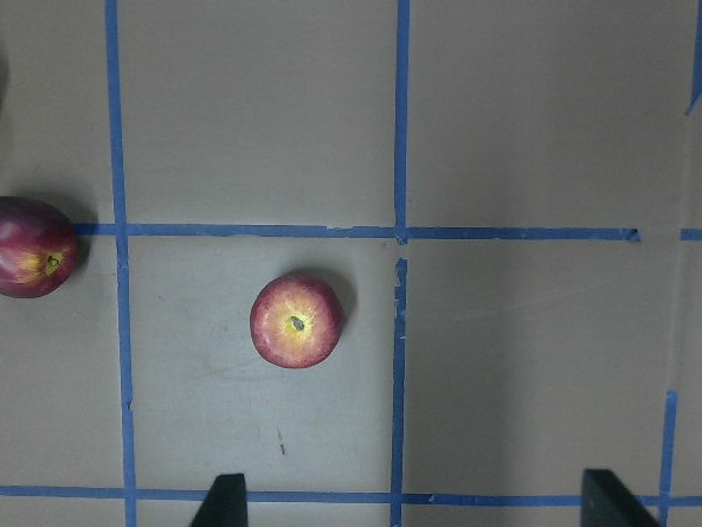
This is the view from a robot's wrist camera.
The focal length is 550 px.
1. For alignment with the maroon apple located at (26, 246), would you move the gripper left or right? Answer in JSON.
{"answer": "left"}
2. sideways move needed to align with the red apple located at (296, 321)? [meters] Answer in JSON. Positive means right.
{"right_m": -0.067}
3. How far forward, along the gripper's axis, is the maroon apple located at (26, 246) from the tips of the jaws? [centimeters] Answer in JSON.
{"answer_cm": 26.4}
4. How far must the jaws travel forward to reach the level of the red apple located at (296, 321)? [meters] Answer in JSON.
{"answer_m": 0.262}
